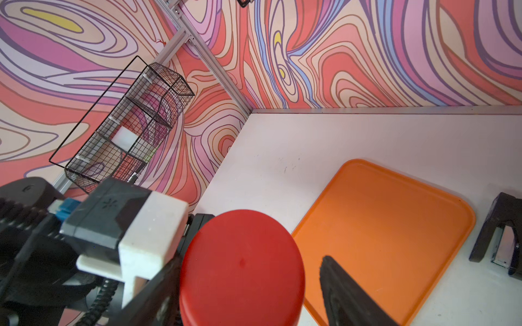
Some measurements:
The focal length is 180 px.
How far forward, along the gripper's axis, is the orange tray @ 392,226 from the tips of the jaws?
The orange tray @ 392,226 lies ahead of the gripper tips, along the gripper axis, by 20cm.
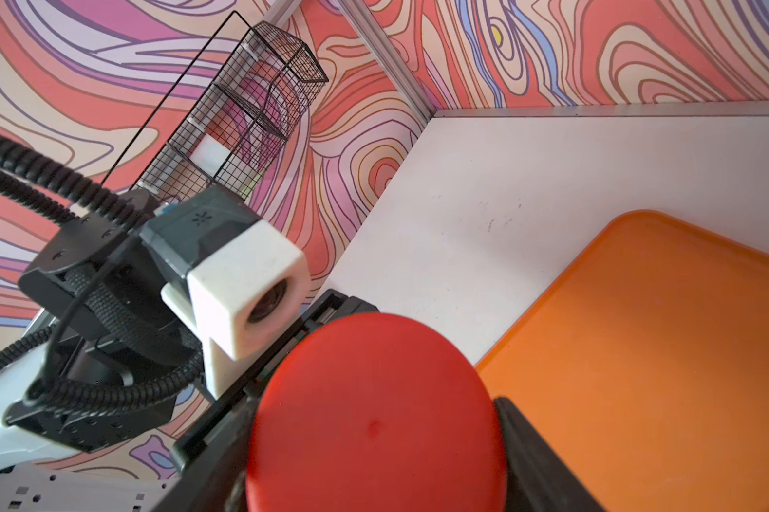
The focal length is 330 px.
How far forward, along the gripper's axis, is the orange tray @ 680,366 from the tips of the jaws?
The orange tray @ 680,366 lies ahead of the gripper tips, along the gripper axis, by 16cm.
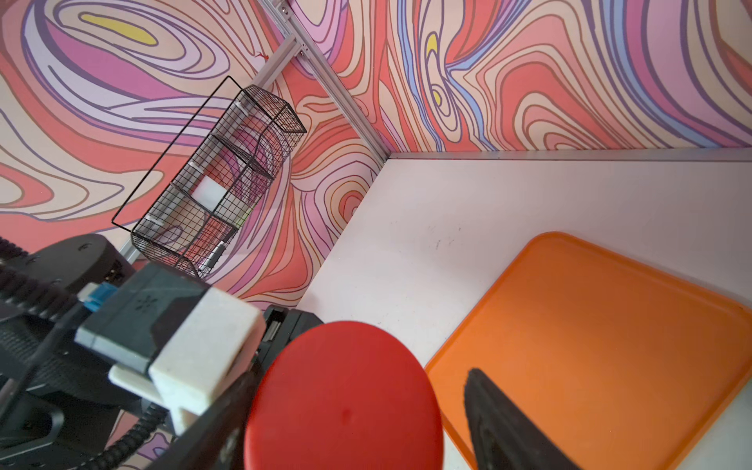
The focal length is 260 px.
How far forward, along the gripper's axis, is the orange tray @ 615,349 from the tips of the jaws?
The orange tray @ 615,349 lies ahead of the gripper tips, along the gripper axis, by 16cm.
